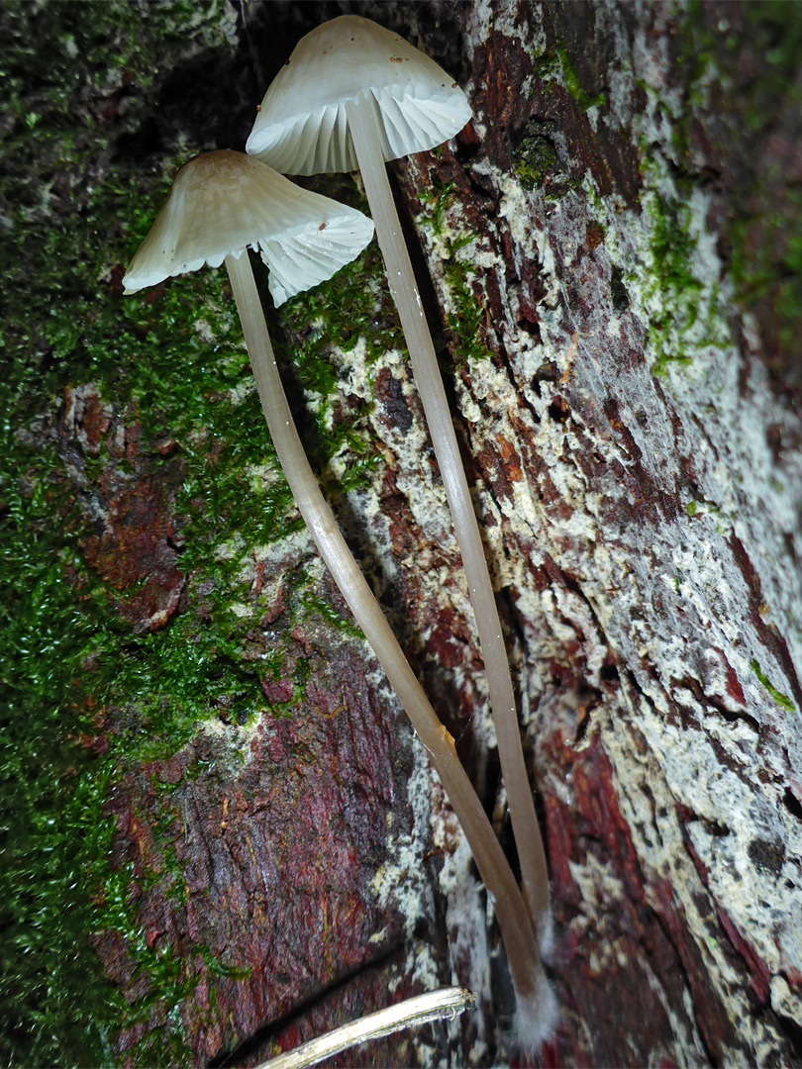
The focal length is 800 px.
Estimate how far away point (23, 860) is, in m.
0.080
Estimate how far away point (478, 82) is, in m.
0.080
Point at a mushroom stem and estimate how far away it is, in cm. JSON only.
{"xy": [454, 498], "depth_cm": 8.4}
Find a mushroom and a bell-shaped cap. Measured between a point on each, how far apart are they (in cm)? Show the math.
Mushroom: at (368, 131), depth ≈ 8.0 cm
Bell-shaped cap: at (245, 221), depth ≈ 7.4 cm
Gap in the image plane ≈ 1.6 cm
Depth gap = 8.0 - 7.4 = 0.6 cm
Distance = sqrt(gap in the image plane^2 + depth gap^2) = sqrt(1.6^2 + 0.6^2) = 1.7 cm
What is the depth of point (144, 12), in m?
0.084
